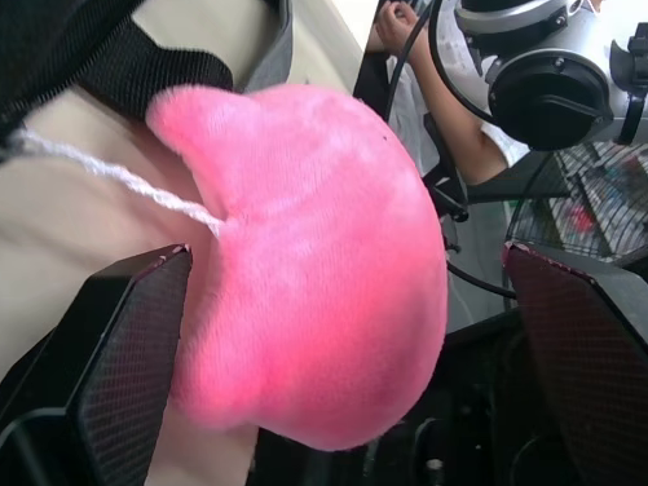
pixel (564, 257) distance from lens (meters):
0.092
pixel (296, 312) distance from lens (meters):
0.101
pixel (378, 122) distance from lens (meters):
0.118
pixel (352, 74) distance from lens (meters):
0.303
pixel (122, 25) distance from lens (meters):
0.137
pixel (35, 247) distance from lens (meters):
0.098
